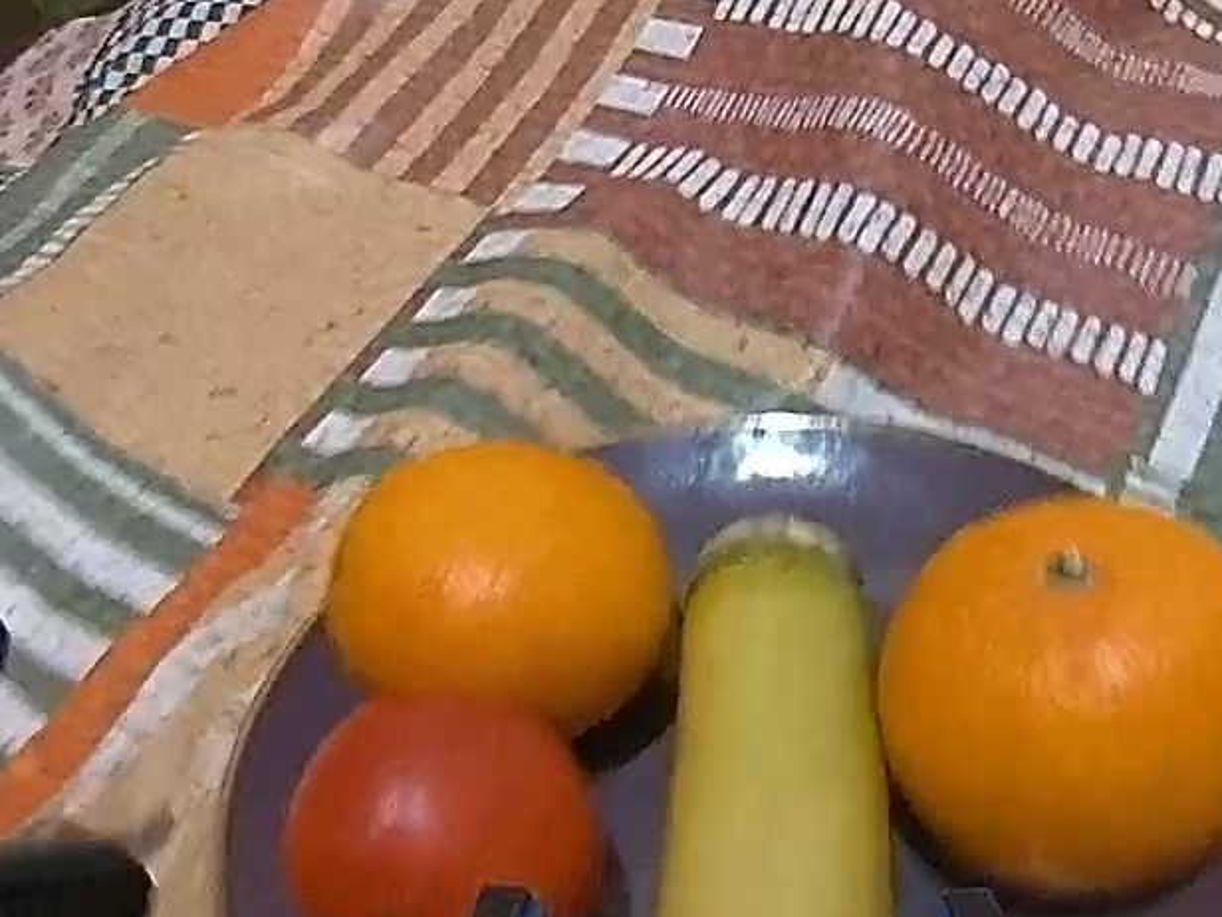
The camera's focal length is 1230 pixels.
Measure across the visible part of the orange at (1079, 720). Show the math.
Actual span ≈ 6.4 cm
Endpoints: (1079, 497), (1079, 894)
Apparent span = 894 - 497 = 397 px
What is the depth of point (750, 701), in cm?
20.2
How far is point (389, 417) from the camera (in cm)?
28.8
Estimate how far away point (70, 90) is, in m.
0.76
